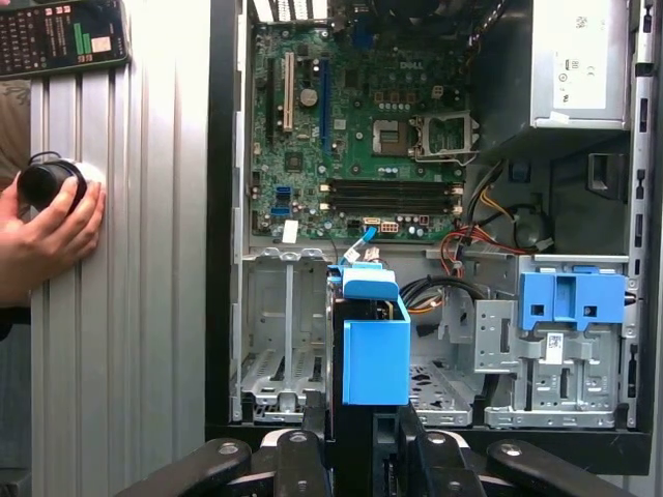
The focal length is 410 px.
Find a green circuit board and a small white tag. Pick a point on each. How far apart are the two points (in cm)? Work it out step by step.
Green circuit board: at (350, 135), depth ≈ 46.9 cm
Small white tag: at (555, 339), depth ≈ 33.1 cm
Gap across the image ≈ 26.1 cm
Depth gap = 46.9 − 33.1 = 13.8 cm
Distance = √(gap across the image² + depth gap²) = √(26.1² + 13.8²) = 29.5 cm
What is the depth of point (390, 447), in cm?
12.7
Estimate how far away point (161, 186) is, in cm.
48.7
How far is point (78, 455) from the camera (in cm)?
49.6
